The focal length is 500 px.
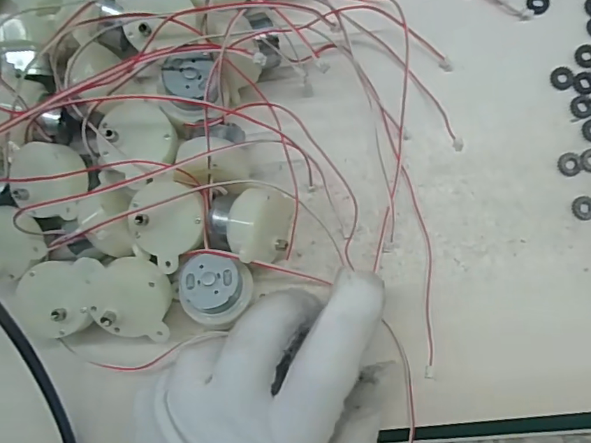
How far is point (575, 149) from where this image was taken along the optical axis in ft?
0.727

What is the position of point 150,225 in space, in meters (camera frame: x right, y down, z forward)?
(-0.061, 0.002, 0.212)

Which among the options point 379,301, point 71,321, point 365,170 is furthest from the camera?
point 365,170

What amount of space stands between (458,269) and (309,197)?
76 mm

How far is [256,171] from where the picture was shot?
0.760 feet

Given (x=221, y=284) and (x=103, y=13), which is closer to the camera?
(x=221, y=284)

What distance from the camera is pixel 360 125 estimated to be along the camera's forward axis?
0.770 ft

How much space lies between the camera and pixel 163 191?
212 millimetres

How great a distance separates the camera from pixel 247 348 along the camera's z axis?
18.6 centimetres

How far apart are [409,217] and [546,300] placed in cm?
7.1

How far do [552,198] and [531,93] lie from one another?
1.97 inches

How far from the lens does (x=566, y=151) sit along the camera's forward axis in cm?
22.2

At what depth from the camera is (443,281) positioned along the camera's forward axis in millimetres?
219

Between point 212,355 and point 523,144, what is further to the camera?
point 523,144

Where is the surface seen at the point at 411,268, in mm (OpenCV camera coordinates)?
(53, 22, 222)

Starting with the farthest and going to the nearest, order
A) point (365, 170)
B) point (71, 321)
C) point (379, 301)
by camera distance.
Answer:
point (365, 170)
point (71, 321)
point (379, 301)

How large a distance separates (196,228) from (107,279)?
0.042m

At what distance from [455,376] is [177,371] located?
0.394 feet

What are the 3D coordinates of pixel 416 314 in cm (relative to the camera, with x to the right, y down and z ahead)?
(5.4, 4.2, 21.9)

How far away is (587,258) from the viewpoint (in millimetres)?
215

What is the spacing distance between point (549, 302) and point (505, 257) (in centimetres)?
2.8

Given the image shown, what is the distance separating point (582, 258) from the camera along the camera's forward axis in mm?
215
